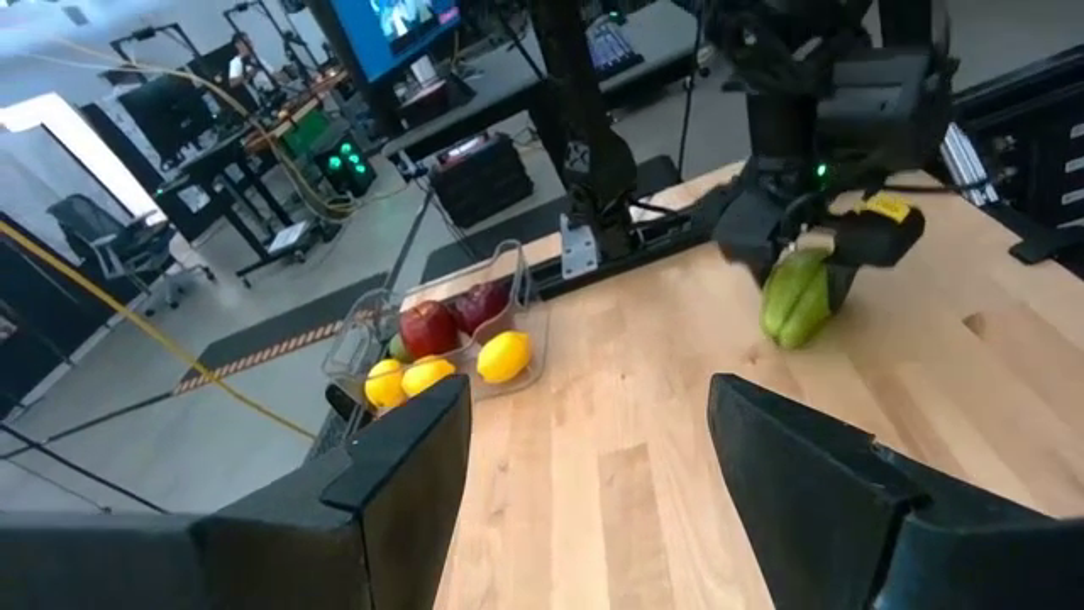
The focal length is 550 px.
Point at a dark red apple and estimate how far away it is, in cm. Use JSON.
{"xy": [480, 305], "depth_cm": 67.4}
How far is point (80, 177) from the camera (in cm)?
471.7
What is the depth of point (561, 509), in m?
0.485
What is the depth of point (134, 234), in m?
4.827
